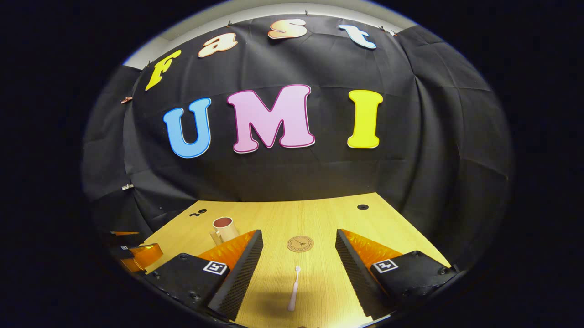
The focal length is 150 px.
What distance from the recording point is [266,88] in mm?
522

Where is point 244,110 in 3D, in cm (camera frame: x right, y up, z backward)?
(-20.4, 27.6, -55.5)

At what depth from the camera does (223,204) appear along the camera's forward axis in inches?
29.74

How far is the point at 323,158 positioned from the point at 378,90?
47.4 cm

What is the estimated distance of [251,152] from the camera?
63.3 cm

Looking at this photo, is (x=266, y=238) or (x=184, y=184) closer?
(x=266, y=238)

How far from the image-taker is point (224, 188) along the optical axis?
0.725 m

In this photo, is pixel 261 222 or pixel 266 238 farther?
pixel 261 222

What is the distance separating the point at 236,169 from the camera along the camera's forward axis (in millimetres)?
669

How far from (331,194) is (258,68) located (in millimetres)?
767

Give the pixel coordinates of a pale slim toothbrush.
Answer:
[295, 286]

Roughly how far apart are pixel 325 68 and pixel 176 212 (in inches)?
50.28

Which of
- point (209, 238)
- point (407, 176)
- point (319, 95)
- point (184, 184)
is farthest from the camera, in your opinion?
point (184, 184)

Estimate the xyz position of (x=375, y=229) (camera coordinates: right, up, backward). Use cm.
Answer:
(30.1, -25.6, -43.0)

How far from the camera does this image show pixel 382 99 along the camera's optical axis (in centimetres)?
52.8

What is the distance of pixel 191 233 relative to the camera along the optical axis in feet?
1.508

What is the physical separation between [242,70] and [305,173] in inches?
24.38

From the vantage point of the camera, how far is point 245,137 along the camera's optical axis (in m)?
0.600
